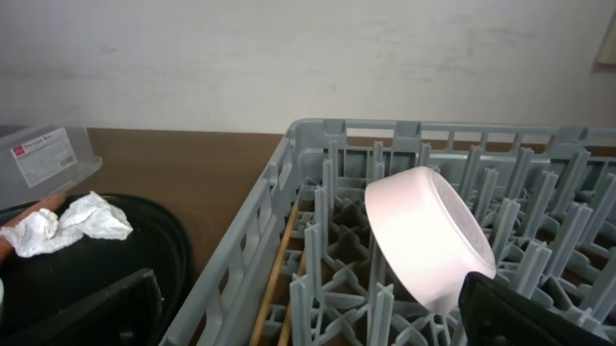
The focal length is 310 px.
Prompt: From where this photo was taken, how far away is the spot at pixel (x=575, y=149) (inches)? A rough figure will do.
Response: 15 inches

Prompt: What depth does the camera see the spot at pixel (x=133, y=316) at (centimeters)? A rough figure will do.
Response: 8 centimeters

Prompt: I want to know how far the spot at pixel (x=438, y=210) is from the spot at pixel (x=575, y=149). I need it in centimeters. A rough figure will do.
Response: 29 centimeters

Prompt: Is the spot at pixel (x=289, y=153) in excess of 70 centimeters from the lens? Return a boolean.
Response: False

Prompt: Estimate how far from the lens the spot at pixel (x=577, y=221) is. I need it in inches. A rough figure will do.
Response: 10 inches

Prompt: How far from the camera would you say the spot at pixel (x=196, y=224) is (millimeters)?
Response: 401 millimeters

